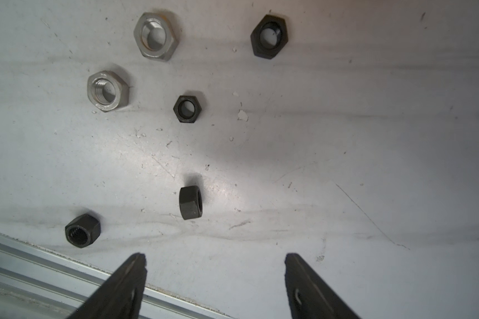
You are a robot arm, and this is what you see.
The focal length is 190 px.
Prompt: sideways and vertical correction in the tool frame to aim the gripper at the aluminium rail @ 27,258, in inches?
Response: 7.4 in to the left and 3.1 in down.

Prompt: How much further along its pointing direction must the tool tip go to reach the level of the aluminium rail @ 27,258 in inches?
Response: 2.4 in.

